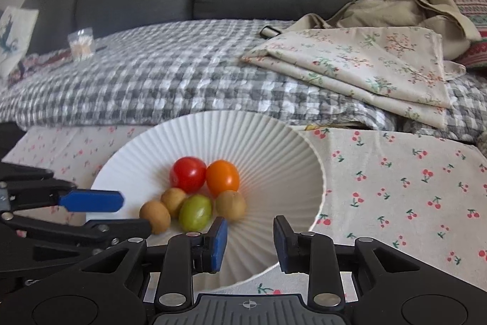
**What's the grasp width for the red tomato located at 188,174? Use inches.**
1.3in

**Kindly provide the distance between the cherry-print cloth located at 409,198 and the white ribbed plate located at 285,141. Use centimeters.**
13.6cm

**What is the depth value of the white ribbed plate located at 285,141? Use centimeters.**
25.6cm

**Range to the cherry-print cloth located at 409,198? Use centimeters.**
22.1cm

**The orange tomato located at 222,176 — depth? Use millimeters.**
236mm

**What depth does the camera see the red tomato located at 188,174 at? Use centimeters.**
23.6cm

